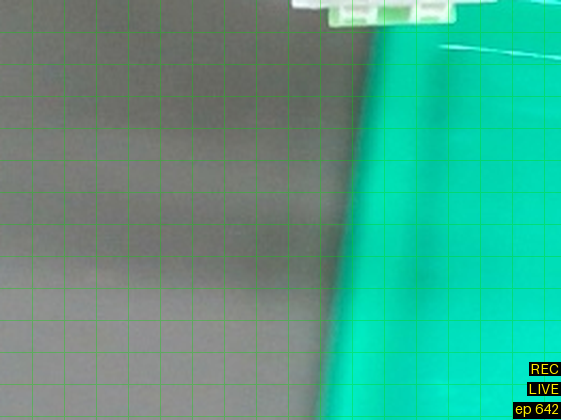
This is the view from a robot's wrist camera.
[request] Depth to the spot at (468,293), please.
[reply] around 35.6 cm
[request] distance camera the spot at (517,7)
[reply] around 37.3 cm
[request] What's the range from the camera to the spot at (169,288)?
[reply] around 37.1 cm
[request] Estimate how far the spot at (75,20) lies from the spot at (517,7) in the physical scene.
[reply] around 21.5 cm
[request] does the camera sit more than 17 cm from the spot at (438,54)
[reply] yes
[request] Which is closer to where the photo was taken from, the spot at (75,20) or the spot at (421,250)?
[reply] the spot at (421,250)
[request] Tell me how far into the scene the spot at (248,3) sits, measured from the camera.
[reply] around 41.4 cm
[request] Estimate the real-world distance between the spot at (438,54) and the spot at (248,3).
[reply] around 9.9 cm
